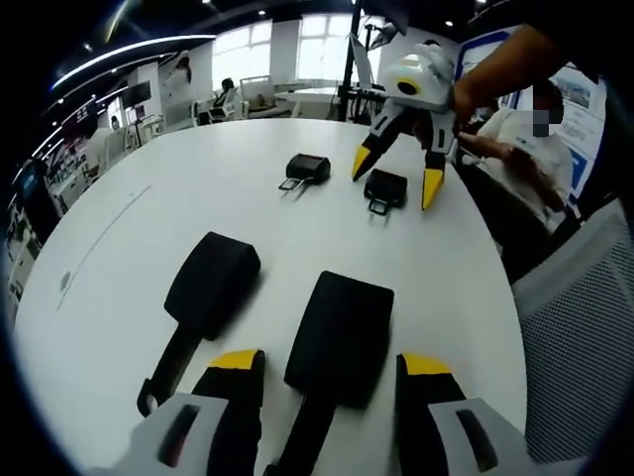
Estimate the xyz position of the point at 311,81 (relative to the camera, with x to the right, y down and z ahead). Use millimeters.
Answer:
(-289, -3376, 3037)

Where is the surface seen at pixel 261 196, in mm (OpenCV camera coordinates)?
(-79, -70, 237)

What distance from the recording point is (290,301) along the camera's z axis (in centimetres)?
14.8

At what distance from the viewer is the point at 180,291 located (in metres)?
0.117

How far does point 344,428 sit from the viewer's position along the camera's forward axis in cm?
9.0

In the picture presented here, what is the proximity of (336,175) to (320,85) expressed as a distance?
4.213m

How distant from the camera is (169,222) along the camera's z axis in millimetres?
202

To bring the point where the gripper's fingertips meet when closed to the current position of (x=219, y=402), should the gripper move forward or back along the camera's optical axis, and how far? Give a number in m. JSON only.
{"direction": "back", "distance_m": 0.060}

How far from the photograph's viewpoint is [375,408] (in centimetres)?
9.9

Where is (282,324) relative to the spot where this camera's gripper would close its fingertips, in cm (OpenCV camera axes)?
(-3.3, -1.1, 2.0)

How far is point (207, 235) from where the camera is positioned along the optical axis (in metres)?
0.146

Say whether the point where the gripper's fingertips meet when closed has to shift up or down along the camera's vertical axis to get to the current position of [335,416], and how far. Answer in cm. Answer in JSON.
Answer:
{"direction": "down", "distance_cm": 3.6}

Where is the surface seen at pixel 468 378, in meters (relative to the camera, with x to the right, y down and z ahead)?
(0.104, 0.090, 0.107)

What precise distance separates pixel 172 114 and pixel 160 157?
8.295 ft

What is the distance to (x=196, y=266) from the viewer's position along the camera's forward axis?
0.127m

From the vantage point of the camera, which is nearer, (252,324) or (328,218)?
(252,324)

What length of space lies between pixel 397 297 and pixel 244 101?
269.5 centimetres

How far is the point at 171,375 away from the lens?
96mm

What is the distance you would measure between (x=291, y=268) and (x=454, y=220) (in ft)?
0.691

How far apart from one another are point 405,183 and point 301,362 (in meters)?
0.227

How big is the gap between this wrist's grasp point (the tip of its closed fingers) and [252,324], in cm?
5.8

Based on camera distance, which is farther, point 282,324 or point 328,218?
point 328,218

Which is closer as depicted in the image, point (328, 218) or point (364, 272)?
point (364, 272)

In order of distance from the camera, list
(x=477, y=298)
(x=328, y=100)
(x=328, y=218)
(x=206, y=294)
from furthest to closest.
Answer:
(x=328, y=100) > (x=328, y=218) > (x=477, y=298) > (x=206, y=294)

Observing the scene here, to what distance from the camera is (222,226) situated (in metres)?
0.199

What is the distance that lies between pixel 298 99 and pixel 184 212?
6.379 ft

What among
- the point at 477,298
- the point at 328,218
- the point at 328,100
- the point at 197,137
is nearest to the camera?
the point at 477,298
